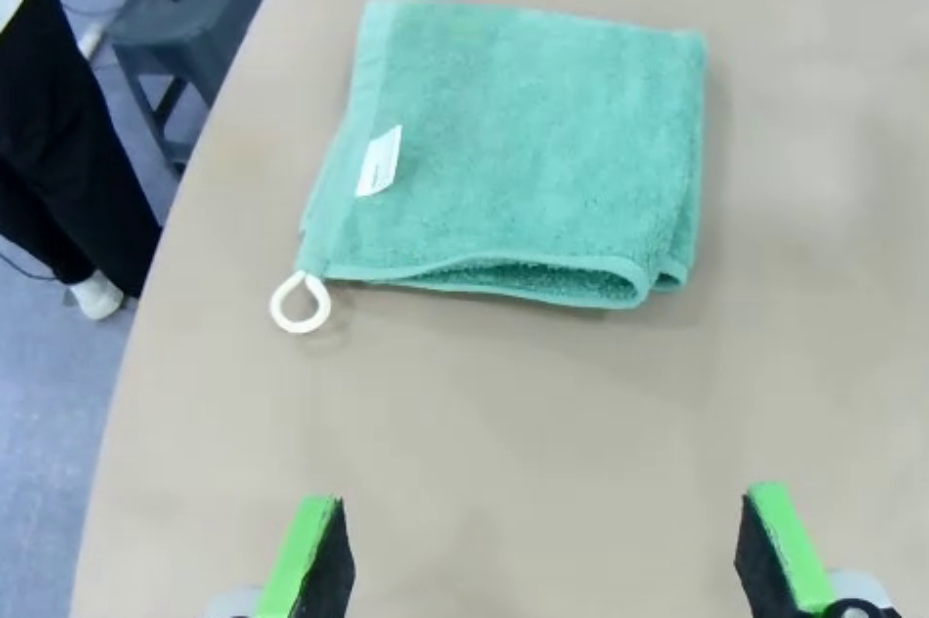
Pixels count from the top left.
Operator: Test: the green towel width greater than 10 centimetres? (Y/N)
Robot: Y
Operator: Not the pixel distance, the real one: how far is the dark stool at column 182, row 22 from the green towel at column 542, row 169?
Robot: 104.0 centimetres
